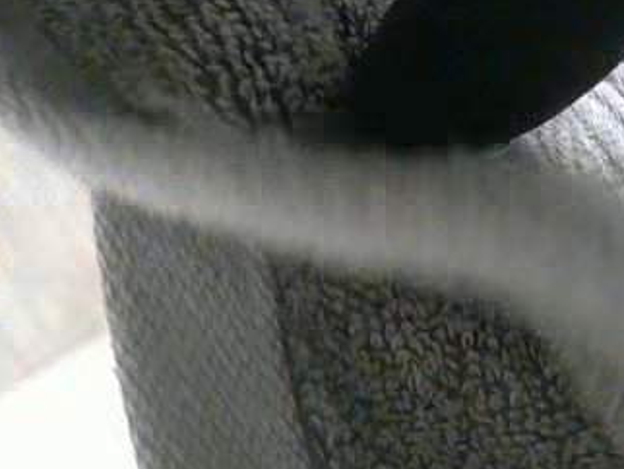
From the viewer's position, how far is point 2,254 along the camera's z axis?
63.2 cm

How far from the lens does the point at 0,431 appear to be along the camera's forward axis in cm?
67.2

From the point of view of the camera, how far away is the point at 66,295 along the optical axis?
66.3 centimetres

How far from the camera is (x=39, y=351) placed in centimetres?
66.8

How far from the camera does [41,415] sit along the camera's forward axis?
0.667 meters
